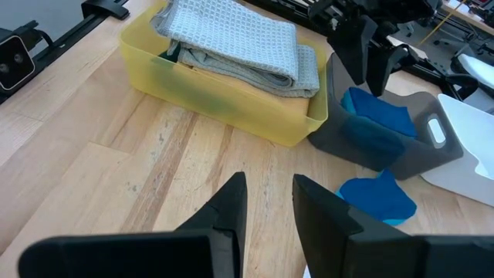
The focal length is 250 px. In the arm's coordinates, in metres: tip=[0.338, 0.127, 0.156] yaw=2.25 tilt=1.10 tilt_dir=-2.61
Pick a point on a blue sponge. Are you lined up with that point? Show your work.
Blue sponge: at (374, 195)
Spot straight below the gripper: (212, 271)
Error right in the image ≈ 0.201 m
Error up in the image ≈ 0.100 m
Image right, in the arm's axes = (cos(yaw), sin(yaw)) = (cos(2.25), sin(2.25)) = (-0.628, 0.778)
Image up, in the arm's axes = (-sin(yaw), cos(yaw)) = (-0.778, -0.628)
Move = error right × image right + error up × image up = 0.201 × (-0.628, 0.778) + 0.100 × (-0.778, -0.628) = (-0.204, 0.094) m
Goal = tip + move = (0.338, 0.127) + (-0.204, 0.094) = (0.134, 0.221) m
Distance to move = √((-0.204)² + 0.094²) = 0.225 m
Lined up (within 0.02 m)? 0.225 ≥ 0.02, so no
